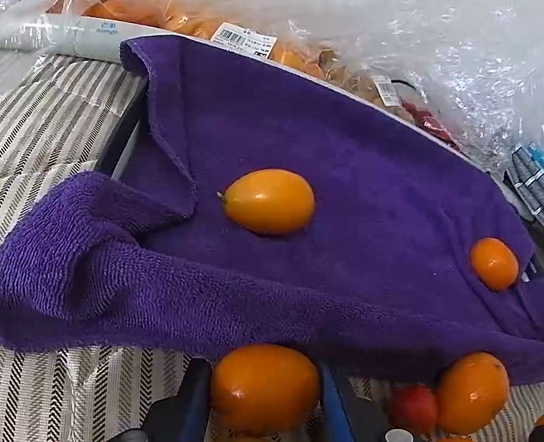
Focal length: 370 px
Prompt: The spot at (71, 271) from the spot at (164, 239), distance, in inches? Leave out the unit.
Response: 2.3

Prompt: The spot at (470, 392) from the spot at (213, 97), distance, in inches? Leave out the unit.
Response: 9.1

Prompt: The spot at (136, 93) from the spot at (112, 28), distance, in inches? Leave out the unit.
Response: 4.6

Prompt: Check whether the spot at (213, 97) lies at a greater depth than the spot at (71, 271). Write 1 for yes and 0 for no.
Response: 1

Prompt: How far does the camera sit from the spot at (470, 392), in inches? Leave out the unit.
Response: 5.1

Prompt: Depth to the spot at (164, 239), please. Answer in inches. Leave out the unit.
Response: 5.9

